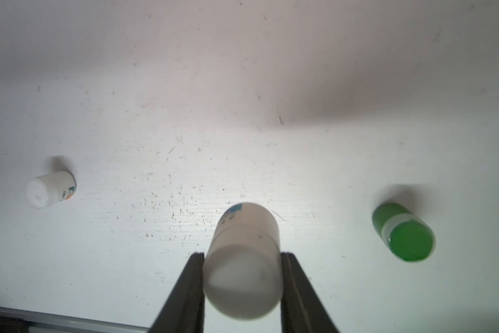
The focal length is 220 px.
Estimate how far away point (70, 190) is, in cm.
26.6
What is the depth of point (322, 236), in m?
0.217
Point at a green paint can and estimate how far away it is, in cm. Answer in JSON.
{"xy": [404, 232], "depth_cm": 17.0}
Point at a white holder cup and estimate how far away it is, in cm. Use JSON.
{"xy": [243, 286], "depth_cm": 7.8}
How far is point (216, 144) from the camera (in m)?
0.231
